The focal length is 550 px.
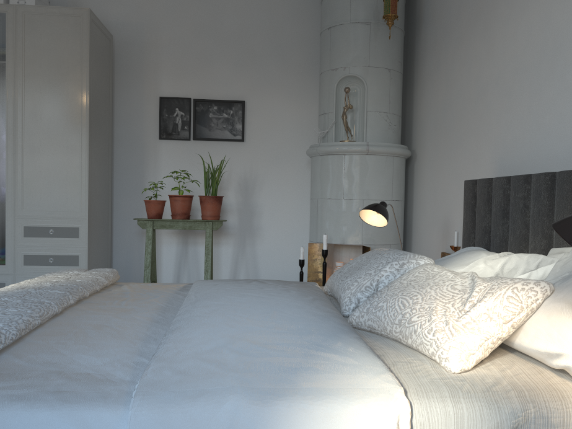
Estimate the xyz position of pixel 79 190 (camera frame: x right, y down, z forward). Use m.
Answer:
(-1.39, -0.16, 3.72)

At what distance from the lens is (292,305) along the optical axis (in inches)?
64.8

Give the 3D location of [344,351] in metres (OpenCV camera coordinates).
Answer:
(0.14, 0.32, 1.29)

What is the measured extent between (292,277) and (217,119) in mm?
1438

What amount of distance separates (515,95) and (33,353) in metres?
2.26

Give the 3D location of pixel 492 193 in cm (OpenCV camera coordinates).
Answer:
(91, -9, 240)

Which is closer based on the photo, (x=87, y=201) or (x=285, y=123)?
(x=87, y=201)

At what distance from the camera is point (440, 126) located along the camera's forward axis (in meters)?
3.56

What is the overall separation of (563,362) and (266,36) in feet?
12.5

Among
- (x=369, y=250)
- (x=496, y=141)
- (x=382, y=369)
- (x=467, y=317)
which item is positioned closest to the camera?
(x=382, y=369)

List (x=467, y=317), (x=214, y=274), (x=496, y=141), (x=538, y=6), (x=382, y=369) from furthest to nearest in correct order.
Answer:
(x=214, y=274) > (x=496, y=141) > (x=538, y=6) > (x=467, y=317) > (x=382, y=369)

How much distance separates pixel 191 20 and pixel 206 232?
176 cm

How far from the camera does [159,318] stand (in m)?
1.71

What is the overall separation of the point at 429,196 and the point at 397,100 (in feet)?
2.45

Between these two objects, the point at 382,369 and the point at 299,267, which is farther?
the point at 299,267

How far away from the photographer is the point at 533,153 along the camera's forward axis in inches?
93.6

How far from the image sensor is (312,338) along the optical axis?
1.35 meters

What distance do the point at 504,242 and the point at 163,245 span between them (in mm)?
2939

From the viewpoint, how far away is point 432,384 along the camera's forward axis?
3.91ft

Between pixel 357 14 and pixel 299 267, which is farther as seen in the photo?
pixel 299 267

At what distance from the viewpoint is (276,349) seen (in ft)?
4.18

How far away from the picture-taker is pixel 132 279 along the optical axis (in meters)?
4.49

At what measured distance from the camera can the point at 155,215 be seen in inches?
157
